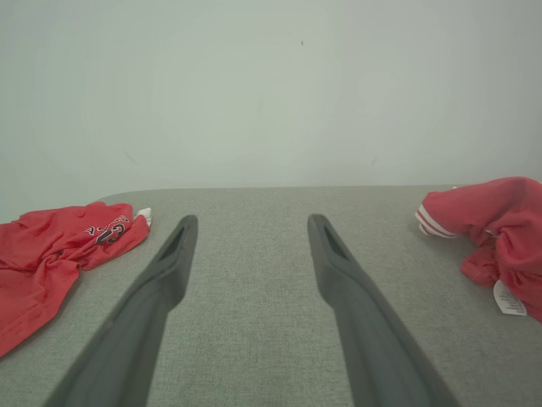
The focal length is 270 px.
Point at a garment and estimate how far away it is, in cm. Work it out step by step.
Location: (520, 242)
Edges: (498, 307), (534, 180)
Apparent size = √((534 - 498)² + (307 - 180)²) = 132 px
Real size ≈ 11.6 cm
Depth = focal length · real size / apparent size = 270 · 11.6 / 132 = 23.7 cm
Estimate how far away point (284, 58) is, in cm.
55.5
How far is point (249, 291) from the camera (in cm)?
26.6
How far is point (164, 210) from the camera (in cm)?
42.4
